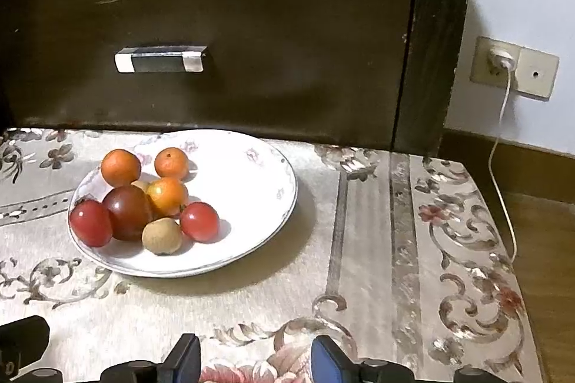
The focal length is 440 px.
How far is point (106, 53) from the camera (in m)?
0.392
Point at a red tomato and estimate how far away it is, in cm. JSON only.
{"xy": [89, 219], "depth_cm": 28.1}
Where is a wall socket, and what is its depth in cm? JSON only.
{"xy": [537, 67], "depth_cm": 62.5}
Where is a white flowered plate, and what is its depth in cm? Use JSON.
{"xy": [240, 173], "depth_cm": 37.2}
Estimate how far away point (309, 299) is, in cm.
28.6
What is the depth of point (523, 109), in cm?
68.6
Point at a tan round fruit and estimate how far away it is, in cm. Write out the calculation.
Position in the image: (161, 237)
Edge pixels: (142, 236), (182, 236)
Apparent span = 182 - 142 = 40 px
Actual span: about 2.9 cm
Distance from the camera = focal length * actual span / apparent span = 440 * 2.9 / 40 = 31.9 cm
